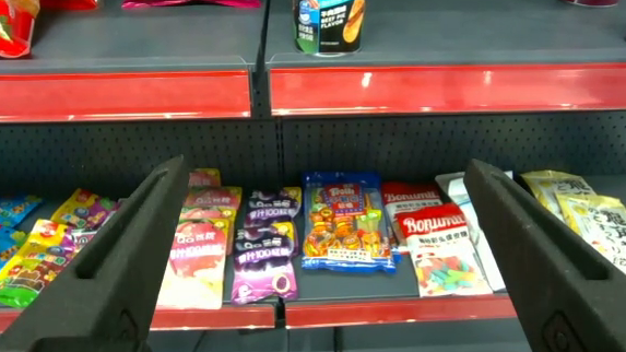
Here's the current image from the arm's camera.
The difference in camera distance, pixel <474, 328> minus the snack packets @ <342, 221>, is 0.294 metres.
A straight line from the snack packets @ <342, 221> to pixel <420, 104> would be 0.375 metres long.
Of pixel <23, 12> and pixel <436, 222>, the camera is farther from pixel <436, 222>.
